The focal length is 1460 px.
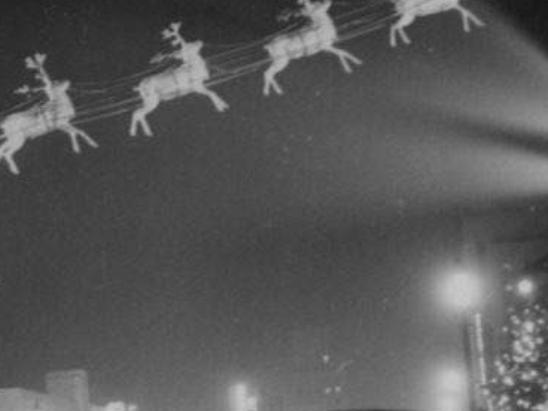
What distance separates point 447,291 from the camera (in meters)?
35.8

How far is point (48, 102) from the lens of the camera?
978 inches

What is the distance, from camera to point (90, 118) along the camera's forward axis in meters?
24.8

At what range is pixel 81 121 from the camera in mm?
24932

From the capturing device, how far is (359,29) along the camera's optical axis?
20.5 m

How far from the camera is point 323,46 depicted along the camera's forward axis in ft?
67.8

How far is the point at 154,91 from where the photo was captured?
72.8 feet

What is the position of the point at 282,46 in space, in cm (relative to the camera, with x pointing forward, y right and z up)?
(2089, 11, 223)

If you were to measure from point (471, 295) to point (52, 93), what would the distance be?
13.7m

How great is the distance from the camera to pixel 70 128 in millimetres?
24582

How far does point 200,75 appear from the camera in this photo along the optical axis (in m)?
21.7

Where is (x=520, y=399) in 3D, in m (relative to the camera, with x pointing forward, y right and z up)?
(50.30, 8.34, -6.60)

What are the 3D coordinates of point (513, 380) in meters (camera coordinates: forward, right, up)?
(51.07, 8.21, -6.04)
